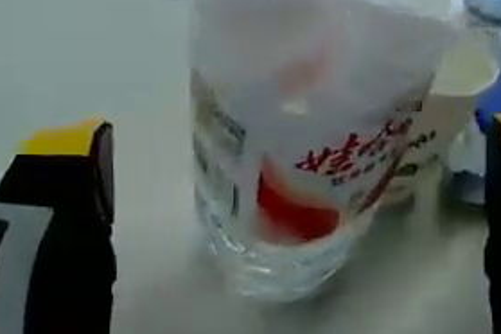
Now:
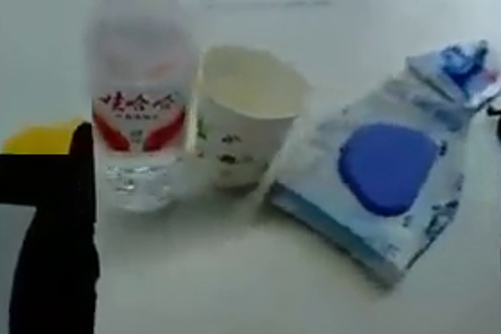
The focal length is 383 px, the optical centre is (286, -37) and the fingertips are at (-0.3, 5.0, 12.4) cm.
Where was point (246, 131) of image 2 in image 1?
[444, 121]
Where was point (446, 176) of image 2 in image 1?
out of view
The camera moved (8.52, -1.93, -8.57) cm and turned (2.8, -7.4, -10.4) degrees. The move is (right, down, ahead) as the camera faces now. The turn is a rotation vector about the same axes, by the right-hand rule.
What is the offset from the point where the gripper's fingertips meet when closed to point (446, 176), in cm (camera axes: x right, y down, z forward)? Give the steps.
In image 1: out of view, so can't triangulate
Depth ~ 26.5 cm
Right of the camera ~ 13.4 cm
Down from the camera ~ 18.0 cm
From the fingertips = (right, down, depth) - fingertips = (13.4, 18.0, 26.5) - (-0.3, 5.0, 12.4) = (13.7, 13.0, 14.1) cm
Between the fingers? no
